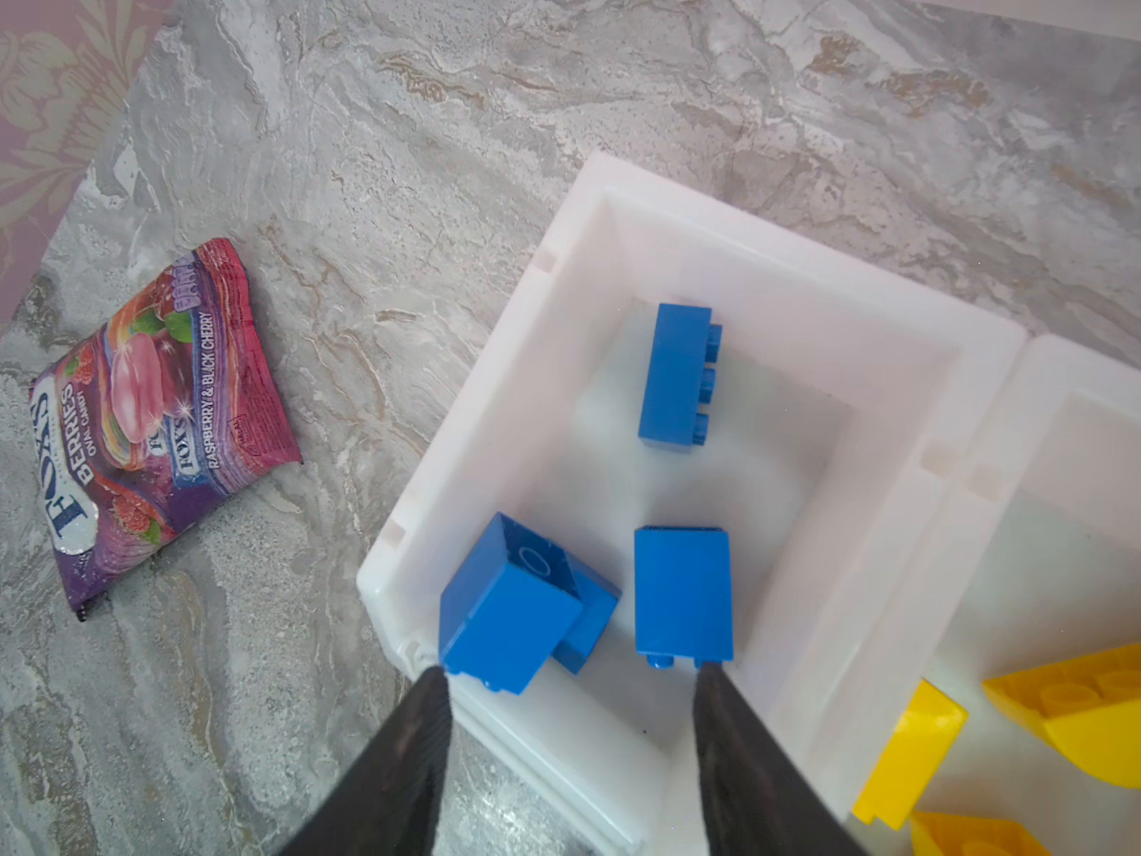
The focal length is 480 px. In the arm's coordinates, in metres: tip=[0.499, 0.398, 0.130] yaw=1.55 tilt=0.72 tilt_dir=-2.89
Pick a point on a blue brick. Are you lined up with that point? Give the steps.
Blue brick: pixel (680, 557)
Spot straight below the gripper: (626, 615)
Offset right in the image ≈ 0.023 m
Offset up in the image ≈ 0.022 m
Image right, in the arm's axes = (cos(yaw), sin(yaw)) = (cos(1.55), sin(1.55)) = (0.021, 1.000)
Image up, in the arm's axes = (-sin(yaw), cos(yaw)) = (-1.000, 0.021)
Move = offset right × image right + offset up × image up = 0.023 × (0.021, 1.000) + 0.022 × (-1.000, 0.021) = (-0.022, 0.023) m
Target = tip + move = (0.499, 0.398) + (-0.022, 0.023) = (0.477, 0.421) m
Length of the move = √((-0.022)² + 0.023²) = 0.032 m
Lined up (within 0.02 m)? 0.032 ≥ 0.02, so no
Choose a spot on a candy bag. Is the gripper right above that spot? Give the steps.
Candy bag: pixel (157, 411)
Spot straight below the gripper: (626, 615)
Offset right in the image ≈ -0.220 m
Offset up in the image ≈ 0.081 m
Image right, in the arm's axes = (cos(yaw), sin(yaw)) = (cos(1.55), sin(1.55)) = (0.021, 1.000)
Image up, in the arm's axes = (-sin(yaw), cos(yaw)) = (-1.000, 0.021)
Move = offset right × image right + offset up × image up = -0.220 × (0.021, 1.000) + 0.081 × (-1.000, 0.021) = (-0.086, -0.218) m
Target = tip + move = (0.499, 0.398) + (-0.086, -0.218) = (0.413, 0.180) m
Length of the move = √((-0.086)² + (-0.218)²) = 0.234 m
Lined up (within 0.02 m)? 0.234 ≥ 0.02, so no
